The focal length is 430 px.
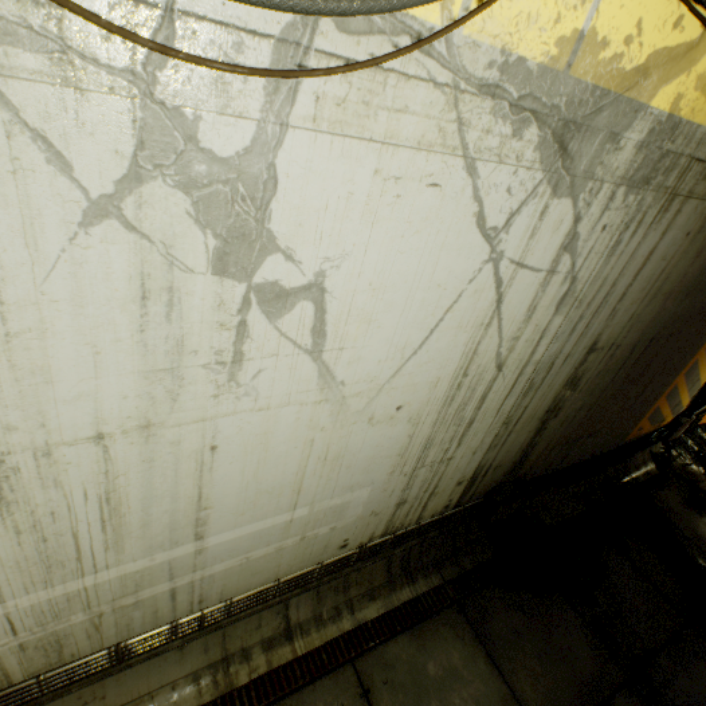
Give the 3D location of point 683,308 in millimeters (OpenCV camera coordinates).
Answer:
(3822, -530, 4873)

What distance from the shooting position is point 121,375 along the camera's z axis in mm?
2048

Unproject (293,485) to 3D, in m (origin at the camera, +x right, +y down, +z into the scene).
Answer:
(-0.45, 0.99, 3.33)

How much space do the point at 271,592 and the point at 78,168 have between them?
406 cm

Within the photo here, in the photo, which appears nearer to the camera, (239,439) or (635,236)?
(239,439)

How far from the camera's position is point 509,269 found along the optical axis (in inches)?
115

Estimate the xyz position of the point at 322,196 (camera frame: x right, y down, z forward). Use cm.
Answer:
(-14, -72, 194)

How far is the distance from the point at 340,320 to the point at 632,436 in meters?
7.09

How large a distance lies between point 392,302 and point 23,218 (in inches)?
70.0

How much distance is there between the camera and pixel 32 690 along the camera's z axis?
335 centimetres

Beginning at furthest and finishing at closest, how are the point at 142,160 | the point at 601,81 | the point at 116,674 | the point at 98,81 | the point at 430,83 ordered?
the point at 116,674, the point at 601,81, the point at 430,83, the point at 142,160, the point at 98,81

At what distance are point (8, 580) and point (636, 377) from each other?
21.4 ft

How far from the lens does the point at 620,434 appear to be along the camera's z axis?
6.90 m

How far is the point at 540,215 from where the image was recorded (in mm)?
2718

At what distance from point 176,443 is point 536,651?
16.7 ft

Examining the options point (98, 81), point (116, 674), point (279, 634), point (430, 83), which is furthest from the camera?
point (279, 634)

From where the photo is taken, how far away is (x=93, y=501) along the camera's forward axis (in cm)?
247

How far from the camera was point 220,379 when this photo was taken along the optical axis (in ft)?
7.69

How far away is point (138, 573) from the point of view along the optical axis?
3105 millimetres

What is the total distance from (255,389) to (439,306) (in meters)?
1.29

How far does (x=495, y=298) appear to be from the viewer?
3.06 metres

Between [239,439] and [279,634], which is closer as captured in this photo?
[239,439]
